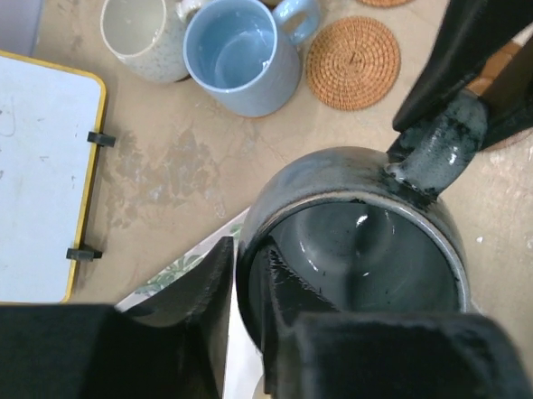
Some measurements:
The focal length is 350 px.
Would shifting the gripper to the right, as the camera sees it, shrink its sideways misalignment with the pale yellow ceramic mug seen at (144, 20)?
No.
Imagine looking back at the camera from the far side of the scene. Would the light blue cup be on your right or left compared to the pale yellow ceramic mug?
Left.
